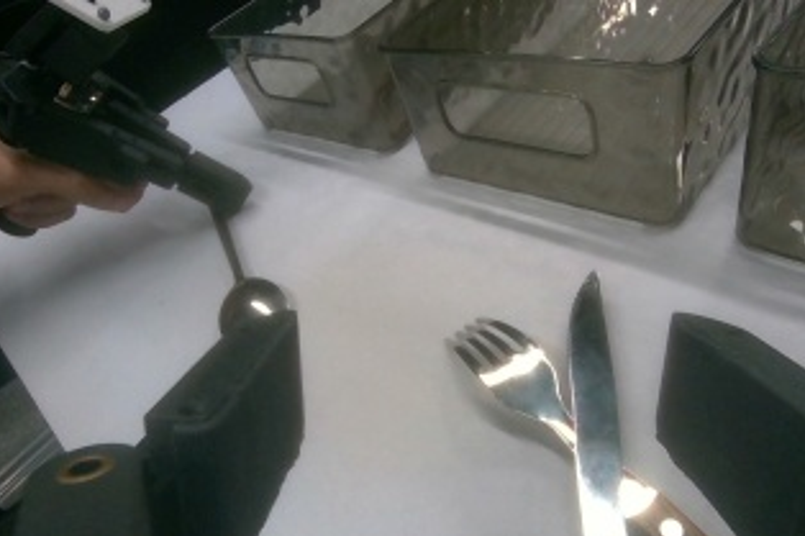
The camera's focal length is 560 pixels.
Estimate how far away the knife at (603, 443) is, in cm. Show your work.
Physical span ~ 1.4 cm
Edges: (576, 447), (619, 442)
Span in pixels = sqrt((619 - 576)**2 + (447 - 442)**2) = 43 px
Depth = focal length * physical span / span in pixels = 560 * 1.4 / 43 = 18.2 cm
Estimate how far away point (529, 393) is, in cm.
19.6
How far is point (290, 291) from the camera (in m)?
0.293
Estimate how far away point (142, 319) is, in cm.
31.6
